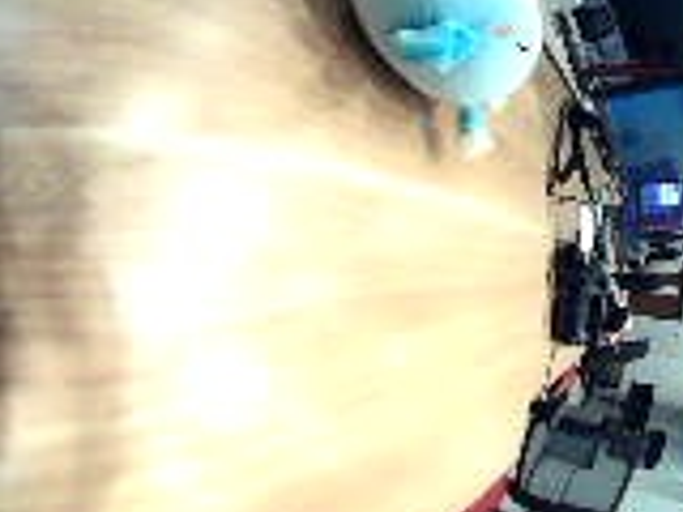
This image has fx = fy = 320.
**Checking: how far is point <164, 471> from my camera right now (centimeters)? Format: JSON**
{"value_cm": 10.1}

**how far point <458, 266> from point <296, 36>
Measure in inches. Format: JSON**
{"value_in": 7.3}

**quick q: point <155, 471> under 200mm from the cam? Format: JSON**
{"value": true}

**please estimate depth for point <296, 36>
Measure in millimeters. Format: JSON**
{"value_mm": 144}

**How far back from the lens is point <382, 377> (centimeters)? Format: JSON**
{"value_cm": 18.3}

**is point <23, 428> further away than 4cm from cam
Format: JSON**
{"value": true}

